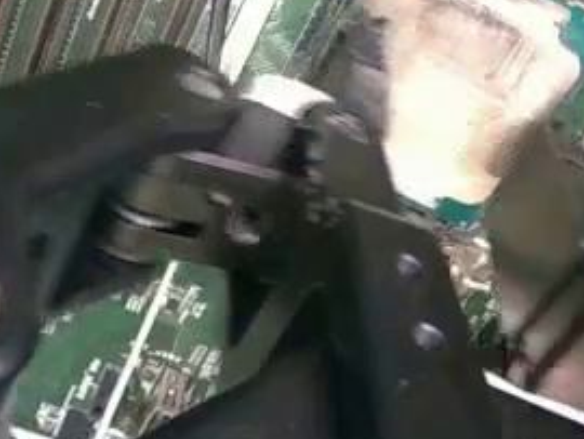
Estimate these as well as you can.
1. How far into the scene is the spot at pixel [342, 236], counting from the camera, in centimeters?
8.8
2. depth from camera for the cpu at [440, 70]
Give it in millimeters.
153
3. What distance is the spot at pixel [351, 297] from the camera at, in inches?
3.2
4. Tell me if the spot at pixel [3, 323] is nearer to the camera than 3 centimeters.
no
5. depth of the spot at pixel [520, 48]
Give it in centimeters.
14.8
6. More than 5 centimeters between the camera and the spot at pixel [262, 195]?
yes
